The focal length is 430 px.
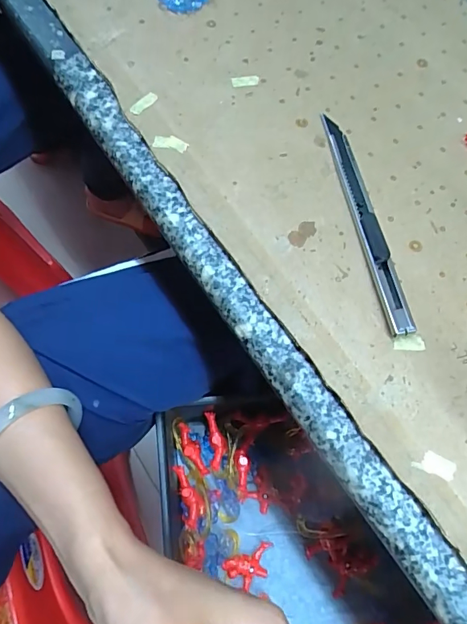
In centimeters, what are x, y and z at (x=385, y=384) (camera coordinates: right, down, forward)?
(7.1, 3.4, 20.2)

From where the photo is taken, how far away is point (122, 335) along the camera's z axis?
318mm

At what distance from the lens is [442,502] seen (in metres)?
0.184

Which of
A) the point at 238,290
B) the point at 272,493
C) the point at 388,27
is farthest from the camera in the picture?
the point at 272,493

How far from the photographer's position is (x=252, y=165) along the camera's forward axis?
0.806 feet

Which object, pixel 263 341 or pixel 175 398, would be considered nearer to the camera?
pixel 263 341

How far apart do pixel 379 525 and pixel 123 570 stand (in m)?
0.115

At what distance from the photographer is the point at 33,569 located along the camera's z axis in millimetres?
414

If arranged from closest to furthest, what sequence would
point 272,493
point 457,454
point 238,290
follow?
point 457,454 → point 238,290 → point 272,493

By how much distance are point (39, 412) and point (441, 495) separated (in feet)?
0.696

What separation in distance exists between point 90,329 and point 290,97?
21.3 centimetres

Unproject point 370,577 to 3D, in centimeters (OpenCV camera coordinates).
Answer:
(12.4, 24.1, 39.4)

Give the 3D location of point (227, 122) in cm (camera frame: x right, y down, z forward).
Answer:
(-0.4, -11.4, 26.2)

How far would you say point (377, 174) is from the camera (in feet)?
0.814

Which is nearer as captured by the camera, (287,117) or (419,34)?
(287,117)

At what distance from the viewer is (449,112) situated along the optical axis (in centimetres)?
26.9

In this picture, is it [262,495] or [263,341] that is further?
[262,495]

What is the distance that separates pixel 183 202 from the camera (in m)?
0.244

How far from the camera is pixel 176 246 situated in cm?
24.0

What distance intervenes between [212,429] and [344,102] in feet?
0.932

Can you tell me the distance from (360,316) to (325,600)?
0.303 metres

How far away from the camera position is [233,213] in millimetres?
234

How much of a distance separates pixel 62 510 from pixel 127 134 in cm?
21.2
